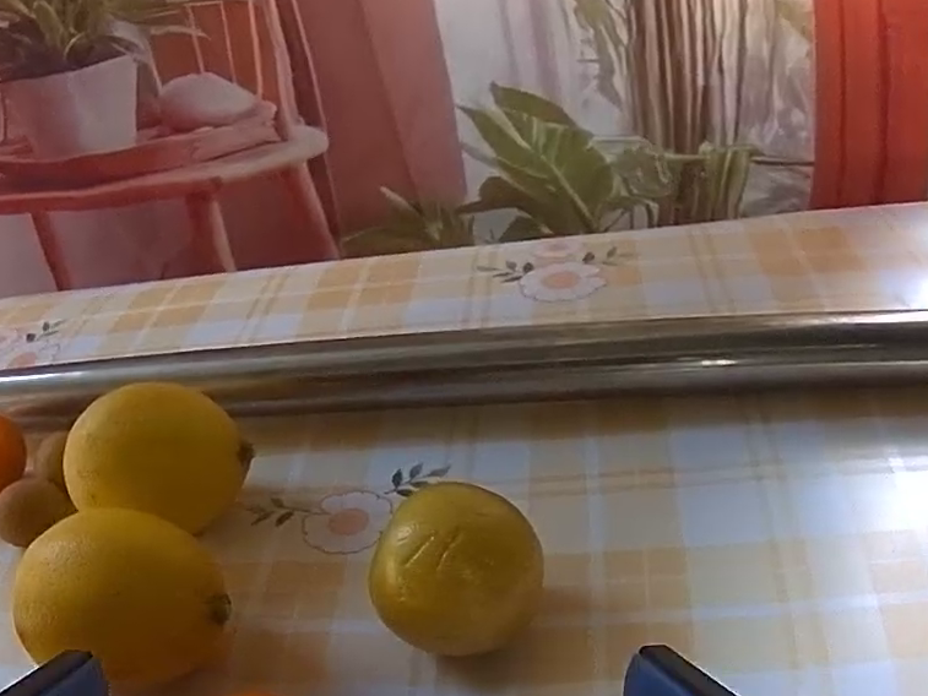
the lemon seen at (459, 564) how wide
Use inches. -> roughly 1.8 inches
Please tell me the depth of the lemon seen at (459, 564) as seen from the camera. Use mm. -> About 232 millimetres from the camera.
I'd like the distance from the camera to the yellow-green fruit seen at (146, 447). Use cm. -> The yellow-green fruit seen at (146, 447) sits about 29.0 centimetres away.
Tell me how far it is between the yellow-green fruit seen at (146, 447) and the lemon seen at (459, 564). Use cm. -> The distance is about 11.5 centimetres.
